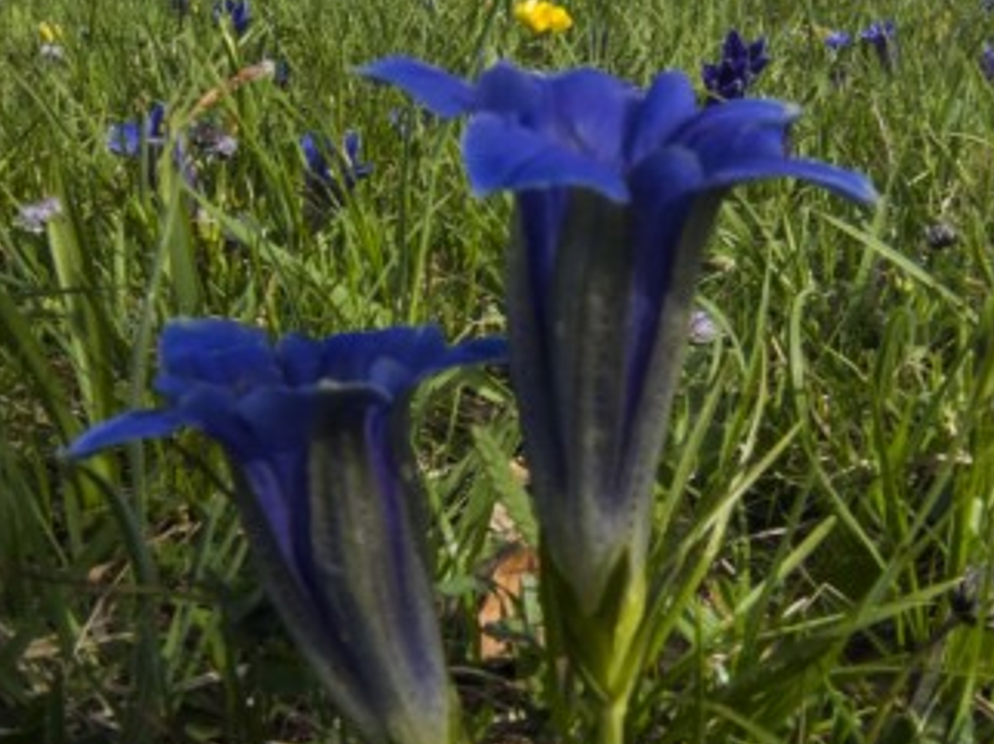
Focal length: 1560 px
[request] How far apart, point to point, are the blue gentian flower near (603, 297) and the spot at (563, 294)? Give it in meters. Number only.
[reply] 0.004
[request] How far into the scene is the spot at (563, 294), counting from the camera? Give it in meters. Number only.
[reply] 0.146
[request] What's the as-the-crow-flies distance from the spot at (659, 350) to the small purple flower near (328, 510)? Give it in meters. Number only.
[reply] 0.035
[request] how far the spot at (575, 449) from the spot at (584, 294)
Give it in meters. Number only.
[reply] 0.015
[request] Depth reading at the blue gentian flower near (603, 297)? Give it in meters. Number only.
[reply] 0.146
